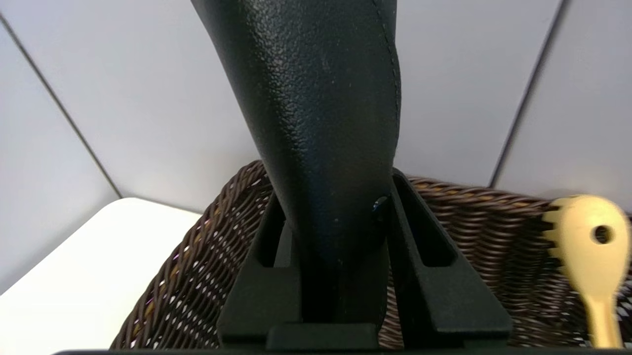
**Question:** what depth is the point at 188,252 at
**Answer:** about 193 millimetres

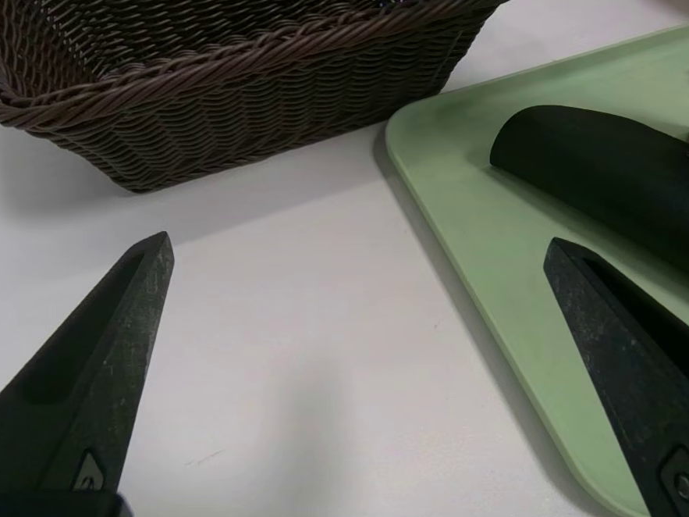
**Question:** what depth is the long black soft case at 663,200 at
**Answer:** about 252 millimetres

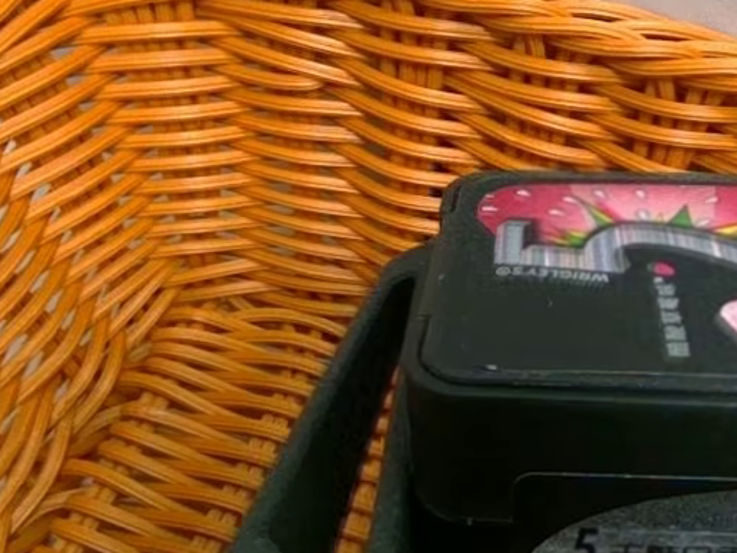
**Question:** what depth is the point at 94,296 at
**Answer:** about 206 millimetres

